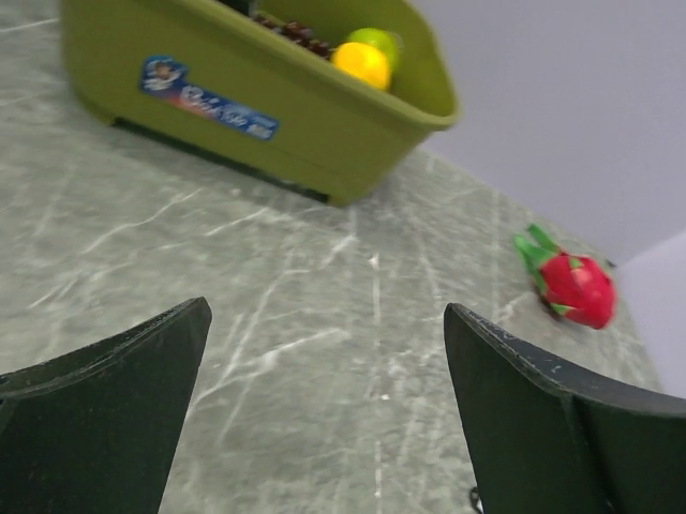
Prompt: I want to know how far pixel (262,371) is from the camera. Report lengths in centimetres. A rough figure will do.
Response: 35 cm.

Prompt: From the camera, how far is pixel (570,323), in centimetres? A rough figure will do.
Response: 66 cm.

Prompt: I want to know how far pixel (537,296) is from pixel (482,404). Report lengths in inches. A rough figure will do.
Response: 24 in.

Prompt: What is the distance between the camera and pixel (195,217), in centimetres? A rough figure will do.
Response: 40 cm.

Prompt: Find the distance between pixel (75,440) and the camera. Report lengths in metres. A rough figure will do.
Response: 0.08 m.

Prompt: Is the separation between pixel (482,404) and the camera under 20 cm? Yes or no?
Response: Yes.

